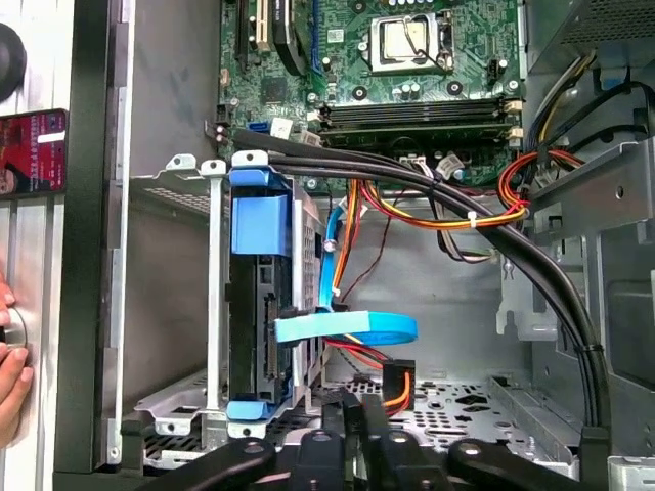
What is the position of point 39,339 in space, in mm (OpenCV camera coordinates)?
(-267, 82, 371)

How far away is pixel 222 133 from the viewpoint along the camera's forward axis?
33.1 centimetres

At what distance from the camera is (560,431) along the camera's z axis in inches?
8.35

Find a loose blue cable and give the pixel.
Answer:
(348, 327)

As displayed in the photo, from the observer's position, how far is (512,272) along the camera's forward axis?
261mm

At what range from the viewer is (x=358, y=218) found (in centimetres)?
26.6

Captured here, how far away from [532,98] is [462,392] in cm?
23.3

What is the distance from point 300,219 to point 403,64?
19.6 cm

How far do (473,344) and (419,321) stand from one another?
0.045 m

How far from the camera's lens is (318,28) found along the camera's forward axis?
0.335 metres

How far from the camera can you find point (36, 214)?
0.379 meters

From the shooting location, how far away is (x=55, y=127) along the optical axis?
0.366 meters

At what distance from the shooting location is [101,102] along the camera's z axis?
0.598 ft

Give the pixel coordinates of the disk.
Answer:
[257, 318]

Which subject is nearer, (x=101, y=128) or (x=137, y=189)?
(x=101, y=128)

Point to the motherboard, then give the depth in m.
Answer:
[409, 61], 0.317 m

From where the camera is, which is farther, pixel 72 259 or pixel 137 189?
pixel 137 189

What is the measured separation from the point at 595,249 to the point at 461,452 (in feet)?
0.501

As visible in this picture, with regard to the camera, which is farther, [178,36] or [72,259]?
[178,36]

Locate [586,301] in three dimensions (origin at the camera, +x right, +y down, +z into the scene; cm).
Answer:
(13.7, 2.7, 21.2)
